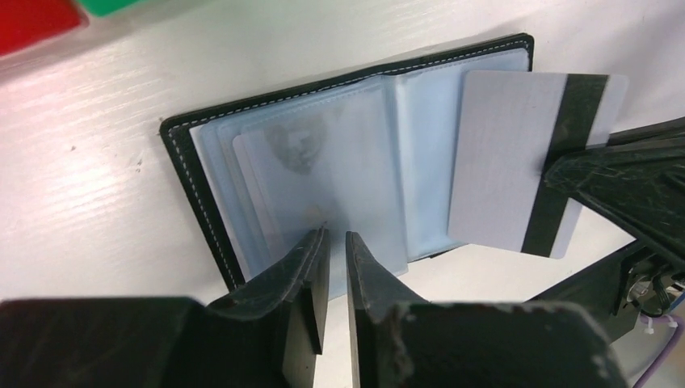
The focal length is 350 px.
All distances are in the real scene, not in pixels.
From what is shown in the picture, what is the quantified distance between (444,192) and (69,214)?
0.155 m

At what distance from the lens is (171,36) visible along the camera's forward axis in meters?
0.109

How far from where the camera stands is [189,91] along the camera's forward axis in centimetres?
11.8

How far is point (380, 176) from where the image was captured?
15.5cm

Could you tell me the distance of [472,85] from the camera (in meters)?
0.150

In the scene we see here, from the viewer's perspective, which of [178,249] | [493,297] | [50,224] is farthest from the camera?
[493,297]

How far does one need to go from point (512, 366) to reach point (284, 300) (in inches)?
2.11

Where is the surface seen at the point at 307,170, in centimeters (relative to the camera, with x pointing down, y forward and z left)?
(-1.1, 14.1, 1.6)

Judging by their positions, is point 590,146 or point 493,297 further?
point 493,297

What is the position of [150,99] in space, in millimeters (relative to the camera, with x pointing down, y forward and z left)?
(-33, 115, 65)

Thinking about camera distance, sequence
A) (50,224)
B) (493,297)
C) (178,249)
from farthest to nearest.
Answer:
(493,297) → (178,249) → (50,224)

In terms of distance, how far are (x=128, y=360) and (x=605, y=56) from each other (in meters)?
0.239

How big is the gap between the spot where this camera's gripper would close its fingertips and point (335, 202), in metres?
0.015

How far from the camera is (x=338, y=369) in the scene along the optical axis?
214 mm

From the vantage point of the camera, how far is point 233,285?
0.151 metres

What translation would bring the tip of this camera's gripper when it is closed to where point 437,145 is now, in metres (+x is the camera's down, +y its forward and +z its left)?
(-0.041, 0.012, -0.046)

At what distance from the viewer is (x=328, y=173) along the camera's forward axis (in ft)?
0.474

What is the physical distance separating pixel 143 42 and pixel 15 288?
0.323 ft

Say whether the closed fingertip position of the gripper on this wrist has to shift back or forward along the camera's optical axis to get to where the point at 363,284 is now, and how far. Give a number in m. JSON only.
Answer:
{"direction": "back", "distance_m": 0.064}

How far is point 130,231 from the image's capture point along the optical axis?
130 millimetres

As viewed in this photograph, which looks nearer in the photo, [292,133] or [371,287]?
[371,287]

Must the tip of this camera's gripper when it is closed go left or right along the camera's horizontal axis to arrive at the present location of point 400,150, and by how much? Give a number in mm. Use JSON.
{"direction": "right", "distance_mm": 28}

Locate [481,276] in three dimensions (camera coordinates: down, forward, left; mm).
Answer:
(52, 230, -88)

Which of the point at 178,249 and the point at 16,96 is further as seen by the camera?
the point at 178,249

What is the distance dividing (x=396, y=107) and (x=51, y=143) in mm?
120

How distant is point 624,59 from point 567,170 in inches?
4.40

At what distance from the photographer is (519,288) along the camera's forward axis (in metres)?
0.255
